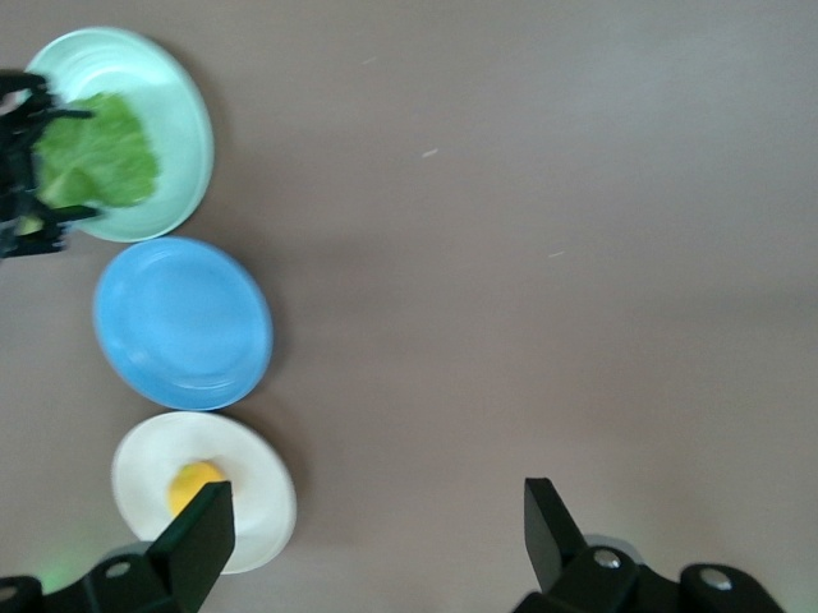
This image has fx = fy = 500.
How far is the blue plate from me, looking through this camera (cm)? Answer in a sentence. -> Its depth is about 56 cm.
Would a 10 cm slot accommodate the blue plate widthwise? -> No
